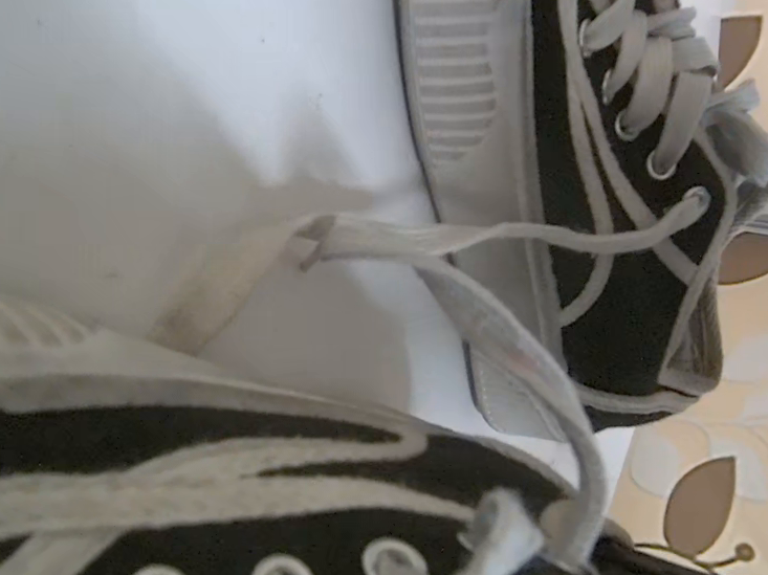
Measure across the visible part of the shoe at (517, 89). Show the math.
Physical size ≈ 8.4 cm
Edges: (412, 123), (695, 34)
Apparent size = √((695 - 412)² + (123 - 34)²) = 297 px
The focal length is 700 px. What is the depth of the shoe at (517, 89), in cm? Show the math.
Distance = focal length · physical size / apparent size = 700 · 8.4 / 297 = 19.8 cm
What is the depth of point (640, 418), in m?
0.263
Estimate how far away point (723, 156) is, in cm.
20.4
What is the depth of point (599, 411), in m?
0.253
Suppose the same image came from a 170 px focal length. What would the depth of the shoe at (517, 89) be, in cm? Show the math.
Distance = focal length · physical size / apparent size = 170 · 8.4 / 297 = 4.8 cm
